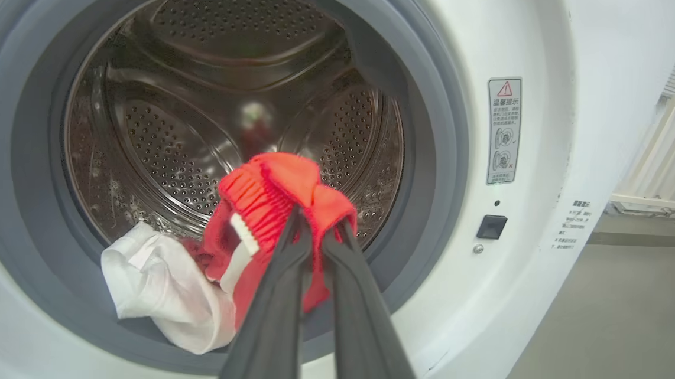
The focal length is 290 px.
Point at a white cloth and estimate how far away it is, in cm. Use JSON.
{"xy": [162, 289], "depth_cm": 23.5}
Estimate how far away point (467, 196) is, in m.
0.23
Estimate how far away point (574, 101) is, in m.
0.19
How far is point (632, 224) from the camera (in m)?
1.43
